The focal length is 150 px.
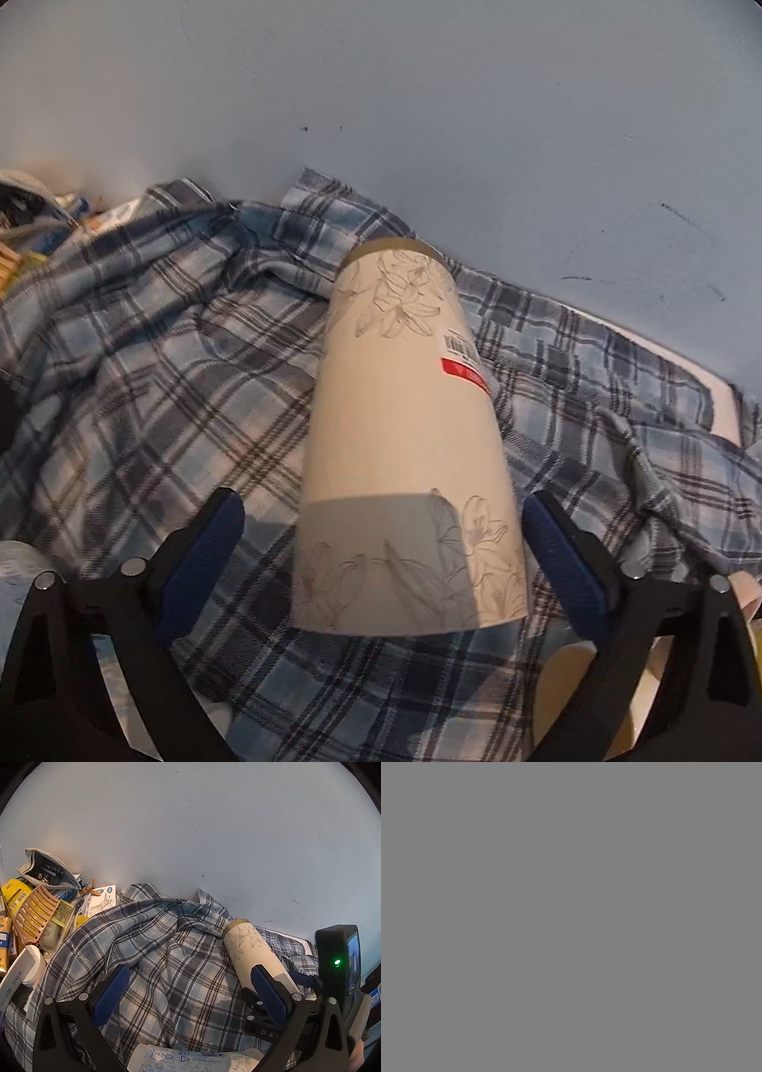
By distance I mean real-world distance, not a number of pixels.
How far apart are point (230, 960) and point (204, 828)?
0.842 feet

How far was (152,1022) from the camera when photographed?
0.533 ft

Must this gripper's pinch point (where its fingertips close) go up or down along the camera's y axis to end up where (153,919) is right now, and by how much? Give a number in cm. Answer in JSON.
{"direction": "up", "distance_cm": 4.1}

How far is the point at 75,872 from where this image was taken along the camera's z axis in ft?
0.963

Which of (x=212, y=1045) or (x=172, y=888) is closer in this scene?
(x=212, y=1045)

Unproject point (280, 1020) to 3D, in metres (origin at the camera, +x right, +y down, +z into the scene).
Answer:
(0.051, 0.055, 0.057)

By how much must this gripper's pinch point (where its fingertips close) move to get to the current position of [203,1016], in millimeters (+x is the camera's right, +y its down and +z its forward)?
(19, 105, 56)

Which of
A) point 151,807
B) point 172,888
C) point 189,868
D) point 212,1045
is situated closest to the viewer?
point 212,1045

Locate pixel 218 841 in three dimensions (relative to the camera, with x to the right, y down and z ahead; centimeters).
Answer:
(5.4, -15.4, 24.7)

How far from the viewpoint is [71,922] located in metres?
0.211

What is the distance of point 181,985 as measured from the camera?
21.1cm

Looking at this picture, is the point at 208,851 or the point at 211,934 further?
the point at 211,934

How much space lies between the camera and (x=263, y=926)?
0.380 m

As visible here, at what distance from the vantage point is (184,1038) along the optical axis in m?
0.155

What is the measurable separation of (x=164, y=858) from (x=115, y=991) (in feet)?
0.864

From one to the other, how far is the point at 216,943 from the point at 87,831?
1.278ft

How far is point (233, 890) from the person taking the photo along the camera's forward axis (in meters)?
0.317

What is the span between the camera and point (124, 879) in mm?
311

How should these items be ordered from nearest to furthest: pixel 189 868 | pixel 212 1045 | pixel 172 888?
pixel 212 1045 → pixel 189 868 → pixel 172 888

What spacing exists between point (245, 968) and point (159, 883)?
24.7 cm

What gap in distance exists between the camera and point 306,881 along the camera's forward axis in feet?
0.886

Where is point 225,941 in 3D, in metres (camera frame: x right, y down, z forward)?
(0.067, 0.037, 0.273)

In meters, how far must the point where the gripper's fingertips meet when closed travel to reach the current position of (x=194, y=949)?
0.141

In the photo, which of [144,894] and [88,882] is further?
[88,882]

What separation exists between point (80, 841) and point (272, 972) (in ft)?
1.547

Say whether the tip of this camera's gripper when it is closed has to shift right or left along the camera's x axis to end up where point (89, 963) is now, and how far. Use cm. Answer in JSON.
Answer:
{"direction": "left", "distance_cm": 11.8}

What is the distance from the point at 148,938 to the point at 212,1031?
18.0 cm
